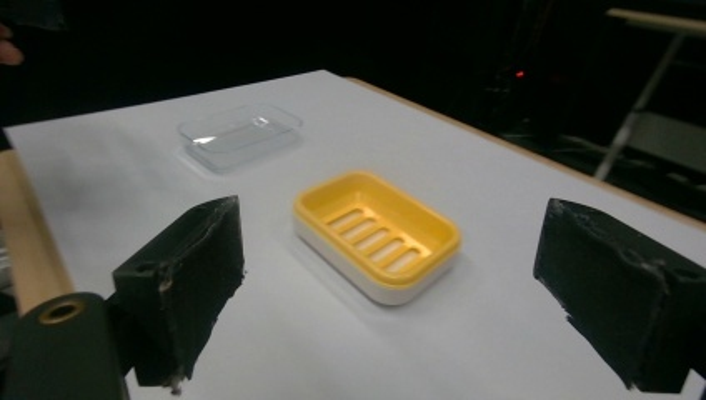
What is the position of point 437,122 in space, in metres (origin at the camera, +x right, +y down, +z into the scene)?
(0.133, -0.121, 0.569)

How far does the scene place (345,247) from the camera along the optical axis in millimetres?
274

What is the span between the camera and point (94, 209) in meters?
0.34

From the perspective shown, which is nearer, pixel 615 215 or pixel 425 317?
pixel 425 317

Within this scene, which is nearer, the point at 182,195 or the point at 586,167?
the point at 182,195

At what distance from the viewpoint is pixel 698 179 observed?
1752 millimetres

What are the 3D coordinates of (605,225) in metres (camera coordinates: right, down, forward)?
(0.052, 0.005, 0.075)

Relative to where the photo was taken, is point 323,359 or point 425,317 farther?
point 425,317

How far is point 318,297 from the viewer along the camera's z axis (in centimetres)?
27.7

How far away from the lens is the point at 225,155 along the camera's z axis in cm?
43.4

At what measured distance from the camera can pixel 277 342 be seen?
24.4 cm

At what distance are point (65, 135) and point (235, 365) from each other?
1.309 feet

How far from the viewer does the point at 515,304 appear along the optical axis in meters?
0.29

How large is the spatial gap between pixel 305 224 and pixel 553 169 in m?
0.36

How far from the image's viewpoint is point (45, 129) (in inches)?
17.99

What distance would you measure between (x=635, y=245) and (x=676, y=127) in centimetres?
189.5

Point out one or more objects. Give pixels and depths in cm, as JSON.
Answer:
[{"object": "soap dish", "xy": [377, 234], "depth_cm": 32.8}]

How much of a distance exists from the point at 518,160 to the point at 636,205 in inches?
5.53
